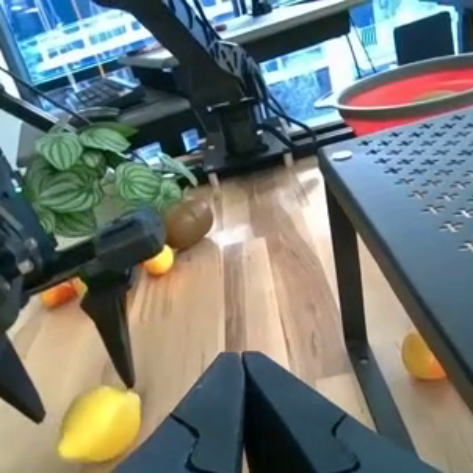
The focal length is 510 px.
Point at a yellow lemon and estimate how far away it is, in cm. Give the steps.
Location: (101, 425)
Edges: (93, 460), (108, 386)
Span in pixels = √((108 - 93)² + (460 - 386)²) = 76 px
True span ≈ 4.5 cm
Depth = focal length · true span / span in pixels = 510 · 4.5 / 76 = 30.2 cm
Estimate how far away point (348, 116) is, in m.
0.575
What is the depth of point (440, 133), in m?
0.251
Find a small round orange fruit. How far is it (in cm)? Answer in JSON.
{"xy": [160, 271], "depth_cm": 51.7}
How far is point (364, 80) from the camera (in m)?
0.662
